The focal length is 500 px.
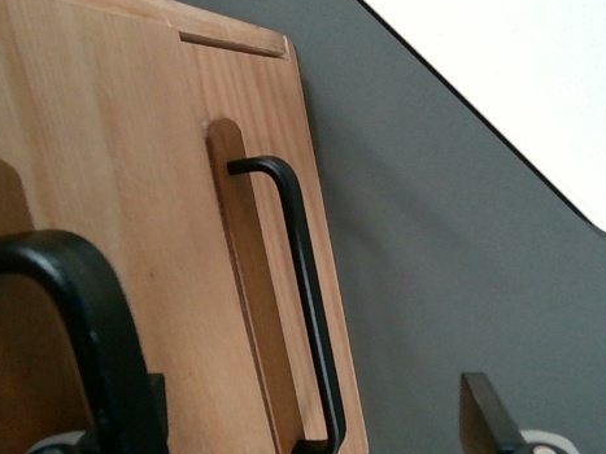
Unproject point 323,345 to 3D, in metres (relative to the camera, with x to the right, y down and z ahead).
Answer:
(0.011, 0.060, 0.255)

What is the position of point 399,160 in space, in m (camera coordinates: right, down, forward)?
(0.069, -0.048, 0.352)

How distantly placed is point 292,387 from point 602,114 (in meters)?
0.250

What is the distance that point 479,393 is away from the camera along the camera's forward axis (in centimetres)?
12.2

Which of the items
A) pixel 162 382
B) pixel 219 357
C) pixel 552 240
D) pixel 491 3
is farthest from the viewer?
pixel 552 240

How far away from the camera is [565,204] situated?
0.317 m

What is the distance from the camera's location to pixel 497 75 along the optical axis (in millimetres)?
312

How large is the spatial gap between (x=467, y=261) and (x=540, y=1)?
17.6 centimetres

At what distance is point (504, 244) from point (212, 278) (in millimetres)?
213

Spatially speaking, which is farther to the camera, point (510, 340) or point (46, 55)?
point (510, 340)

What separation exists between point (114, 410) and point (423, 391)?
0.316m

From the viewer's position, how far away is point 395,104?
1.127ft

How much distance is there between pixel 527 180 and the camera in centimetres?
32.3

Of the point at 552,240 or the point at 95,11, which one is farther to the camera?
the point at 552,240

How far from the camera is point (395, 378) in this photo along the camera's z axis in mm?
395

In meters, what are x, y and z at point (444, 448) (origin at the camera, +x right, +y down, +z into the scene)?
(0.113, 0.176, 0.394)

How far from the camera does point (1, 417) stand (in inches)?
5.07

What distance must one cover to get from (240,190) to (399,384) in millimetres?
228

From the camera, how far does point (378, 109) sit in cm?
34.9

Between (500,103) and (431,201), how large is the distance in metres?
0.081

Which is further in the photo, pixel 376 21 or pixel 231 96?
pixel 376 21

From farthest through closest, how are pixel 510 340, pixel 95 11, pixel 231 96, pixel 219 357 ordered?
pixel 510 340 → pixel 231 96 → pixel 219 357 → pixel 95 11

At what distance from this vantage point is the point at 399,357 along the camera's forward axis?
1.277 feet
